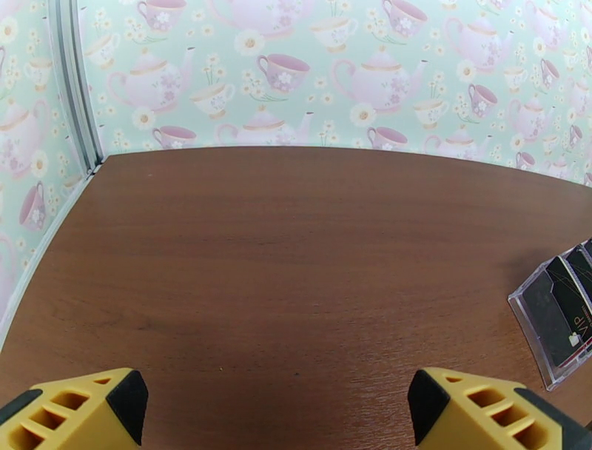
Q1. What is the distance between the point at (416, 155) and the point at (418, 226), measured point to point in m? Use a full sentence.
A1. Going straight from the point at (416, 155) to the point at (418, 226) covers 0.158 metres.

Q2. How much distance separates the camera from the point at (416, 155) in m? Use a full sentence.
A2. The estimated depth of the point at (416, 155) from the camera is 0.403 metres.

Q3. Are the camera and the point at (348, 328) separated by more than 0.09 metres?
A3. yep

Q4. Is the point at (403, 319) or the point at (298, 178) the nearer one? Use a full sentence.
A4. The nearer to the camera, of the point at (403, 319) and the point at (298, 178), is the point at (403, 319).

